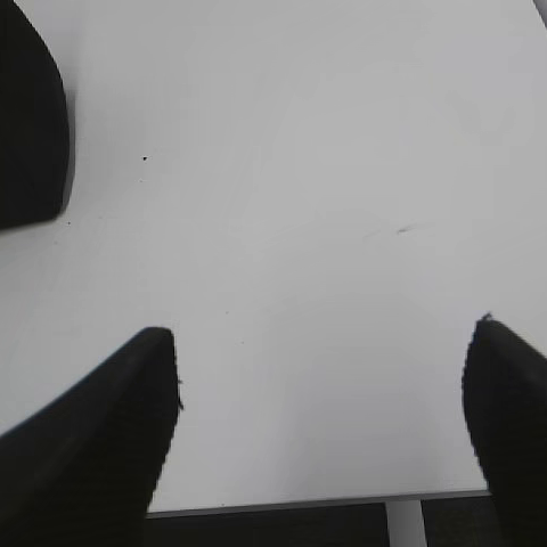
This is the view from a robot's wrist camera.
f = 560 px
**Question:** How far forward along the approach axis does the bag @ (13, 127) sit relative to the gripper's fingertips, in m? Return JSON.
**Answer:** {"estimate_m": 0.27}

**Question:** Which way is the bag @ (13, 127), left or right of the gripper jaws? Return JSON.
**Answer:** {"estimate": "left"}

